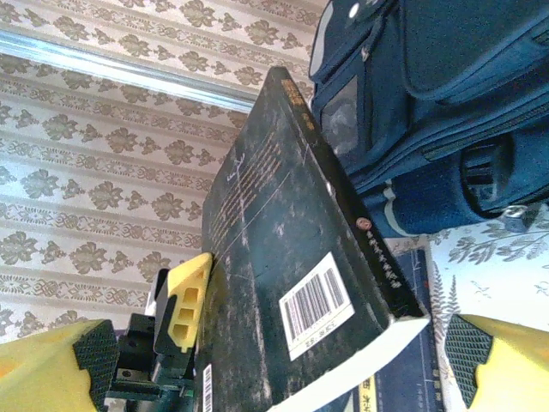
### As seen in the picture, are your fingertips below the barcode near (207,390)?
No

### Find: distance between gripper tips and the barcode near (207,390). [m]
0.12 m

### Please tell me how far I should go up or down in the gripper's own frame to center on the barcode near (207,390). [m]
Down by 0.10 m

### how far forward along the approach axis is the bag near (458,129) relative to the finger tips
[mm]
130 mm

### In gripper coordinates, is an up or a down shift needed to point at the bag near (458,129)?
Up

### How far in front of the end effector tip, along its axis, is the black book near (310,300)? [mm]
34 mm

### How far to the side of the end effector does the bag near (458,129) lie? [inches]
Right by 4 in

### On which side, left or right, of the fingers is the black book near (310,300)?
Right

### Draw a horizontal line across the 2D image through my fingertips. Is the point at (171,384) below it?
Yes

